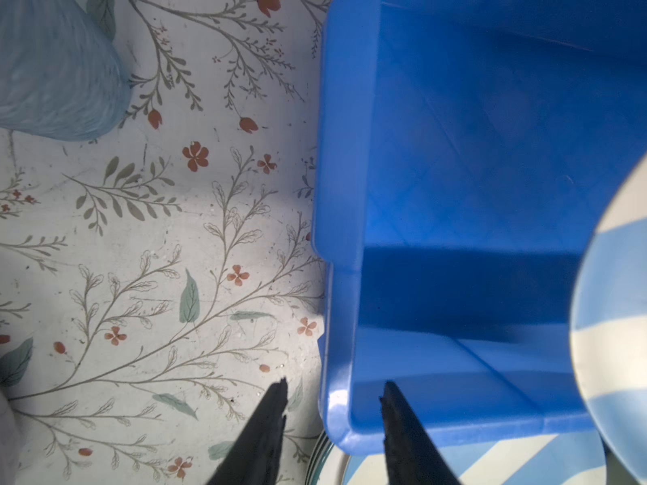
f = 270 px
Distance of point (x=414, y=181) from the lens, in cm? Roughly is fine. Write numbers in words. twenty centimetres
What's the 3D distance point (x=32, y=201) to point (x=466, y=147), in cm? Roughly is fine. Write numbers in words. twenty-nine centimetres
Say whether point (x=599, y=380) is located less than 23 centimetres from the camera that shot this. yes
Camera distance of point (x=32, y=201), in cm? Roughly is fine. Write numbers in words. seventeen centimetres
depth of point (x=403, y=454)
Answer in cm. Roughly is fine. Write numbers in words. seven centimetres
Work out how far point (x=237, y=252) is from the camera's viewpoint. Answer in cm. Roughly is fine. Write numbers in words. nineteen centimetres
